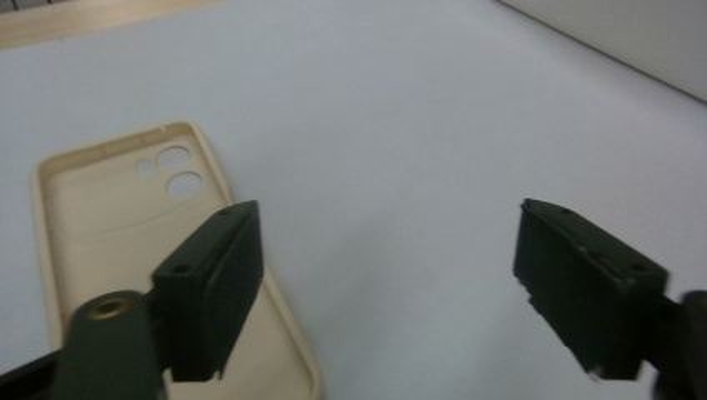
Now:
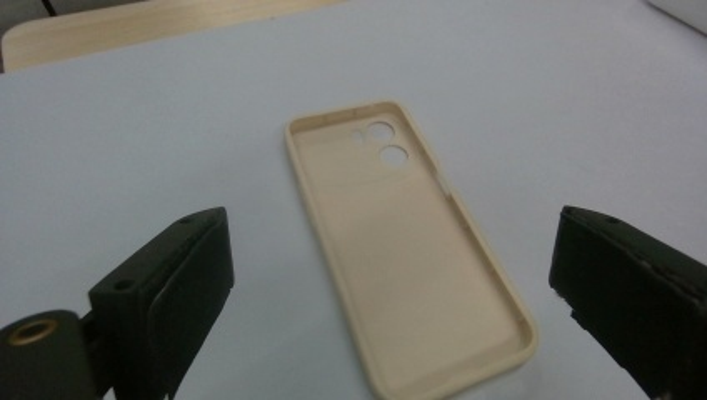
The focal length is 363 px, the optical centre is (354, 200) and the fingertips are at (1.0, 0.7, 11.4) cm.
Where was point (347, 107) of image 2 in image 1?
[127, 135]
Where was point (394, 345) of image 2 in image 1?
out of view
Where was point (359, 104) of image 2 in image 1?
[144, 129]
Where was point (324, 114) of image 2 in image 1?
[94, 146]
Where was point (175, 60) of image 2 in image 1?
out of view
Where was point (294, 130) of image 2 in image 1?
[52, 171]
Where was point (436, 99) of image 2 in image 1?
[245, 112]
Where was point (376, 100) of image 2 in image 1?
[164, 122]
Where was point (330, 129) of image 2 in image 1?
[109, 162]
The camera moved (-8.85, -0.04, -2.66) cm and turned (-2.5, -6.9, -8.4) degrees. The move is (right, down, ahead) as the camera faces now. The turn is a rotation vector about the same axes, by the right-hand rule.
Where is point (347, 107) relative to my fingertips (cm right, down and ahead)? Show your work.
Match in image 1: (127, 135)
Lens distortion: small
With the camera's turn undone = (127, 135) rotated by (2.5, 6.9, 8.4) degrees = (194, 95)
Shift in x = 194 − 347 = -153 px
Pixels from centre = 194 − 354 = -160 px
Depth = (focal length × move right − pixels from centre × move ahead) / shift = (363 × (-8.85) − (-160) × (-2.66)) / (-153) = (-3212.55 − 425.6) / (-153) = -3638.15 / (-153) = 23.8 cm
Right of the camera = (x − centre x) × depth / focal length = (347 − 354) × 23.8 / 363 = -0.5 cm
Down from the camera = (y − centre y) × depth / focal length = (107 − 200) × 23.8 / 363 = -6.1 cm
Offset = (right, down, depth) − fingertips = (-0.5, -6.1, 23.8) − (1.0, 0.7, 11.4) = (-1.5, -6.8, 12.4) cm
Between the fingers? no
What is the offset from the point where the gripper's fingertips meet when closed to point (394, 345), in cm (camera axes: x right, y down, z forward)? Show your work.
Match in image 1: out of view, so can't triangulate
Depth ≈ 16.7 cm
Right of the camera = (x − centre x) × depth / focal length = (394 − 354) × 16.7 / 363 = 1.8 cm
Down from the camera = (y − centre y) × depth / focal length = (345 − 200) × 16.7 / 363 = 6.7 cm
Offset = (right, down, depth) − fingertips = (1.8, 6.7, 16.7) − (1.0, 0.7, 11.4) = (0.8, 6.0, 5.3) cm
Between the fingers? no
